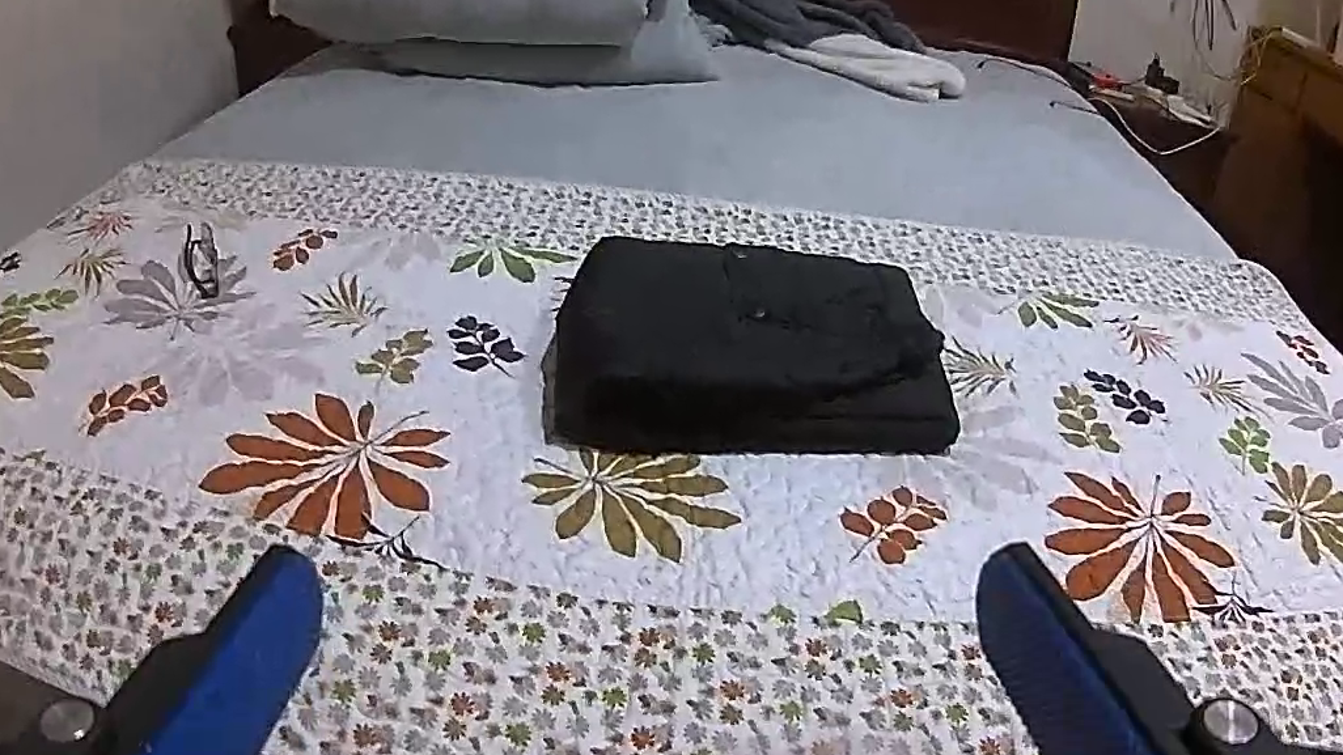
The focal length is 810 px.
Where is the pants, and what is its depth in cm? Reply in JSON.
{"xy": [750, 346], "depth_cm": 62.1}
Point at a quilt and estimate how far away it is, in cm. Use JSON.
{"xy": [384, 522], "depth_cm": 50.4}
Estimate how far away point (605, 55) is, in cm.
137.8
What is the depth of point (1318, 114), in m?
1.656
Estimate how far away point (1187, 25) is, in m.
1.973
